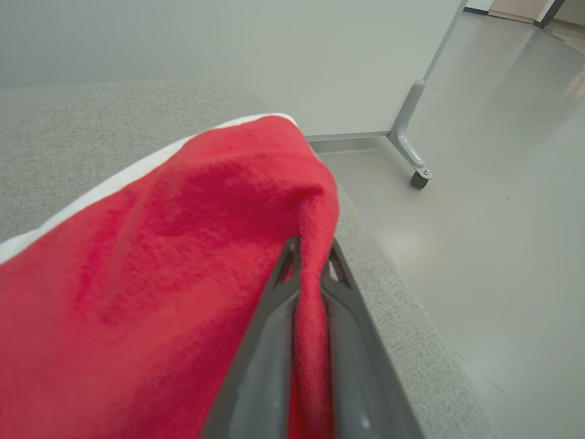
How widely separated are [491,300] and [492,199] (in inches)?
17.27

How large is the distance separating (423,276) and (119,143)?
66.3 centimetres

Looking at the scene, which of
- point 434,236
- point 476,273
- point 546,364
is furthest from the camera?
point 434,236

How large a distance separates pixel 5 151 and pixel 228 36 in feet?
1.568

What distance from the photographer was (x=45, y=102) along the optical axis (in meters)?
0.265

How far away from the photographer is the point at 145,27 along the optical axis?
0.516m

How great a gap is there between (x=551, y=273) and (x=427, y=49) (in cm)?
69.2

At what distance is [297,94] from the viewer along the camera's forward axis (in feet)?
2.400

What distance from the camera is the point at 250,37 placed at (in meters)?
0.593

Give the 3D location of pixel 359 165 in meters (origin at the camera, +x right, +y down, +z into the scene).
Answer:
(0.228, -0.181, 1.004)

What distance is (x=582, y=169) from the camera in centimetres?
106.6

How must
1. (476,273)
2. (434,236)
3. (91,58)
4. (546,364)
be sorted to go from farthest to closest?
1. (434,236)
2. (476,273)
3. (546,364)
4. (91,58)

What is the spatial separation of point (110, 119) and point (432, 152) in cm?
107.7

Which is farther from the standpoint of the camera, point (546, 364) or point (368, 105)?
point (368, 105)

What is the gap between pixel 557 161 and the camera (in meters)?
1.086

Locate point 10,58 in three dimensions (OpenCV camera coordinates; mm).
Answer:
(-459, -262, 474)

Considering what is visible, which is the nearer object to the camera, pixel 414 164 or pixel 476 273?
pixel 476 273

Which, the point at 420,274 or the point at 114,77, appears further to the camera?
the point at 420,274

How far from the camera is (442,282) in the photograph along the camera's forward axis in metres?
0.692

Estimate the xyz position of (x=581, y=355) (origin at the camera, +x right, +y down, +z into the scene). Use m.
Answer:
(0.632, 0.297, 0.620)

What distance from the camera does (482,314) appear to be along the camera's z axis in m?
0.649

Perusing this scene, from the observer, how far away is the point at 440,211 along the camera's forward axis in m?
0.903

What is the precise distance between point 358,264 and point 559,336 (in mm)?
742
